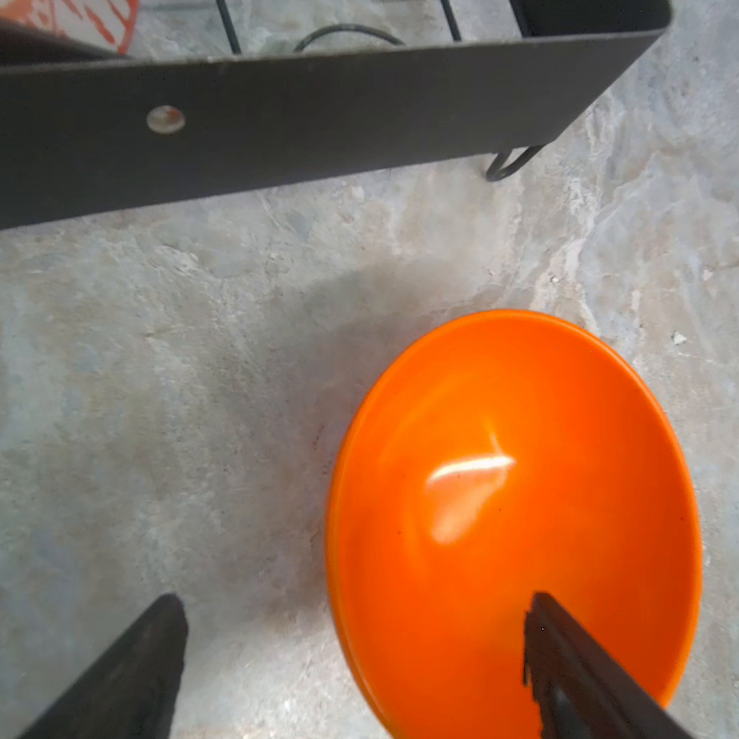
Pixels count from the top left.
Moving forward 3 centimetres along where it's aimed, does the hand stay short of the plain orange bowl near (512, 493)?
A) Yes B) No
A)
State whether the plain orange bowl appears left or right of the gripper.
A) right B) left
A)
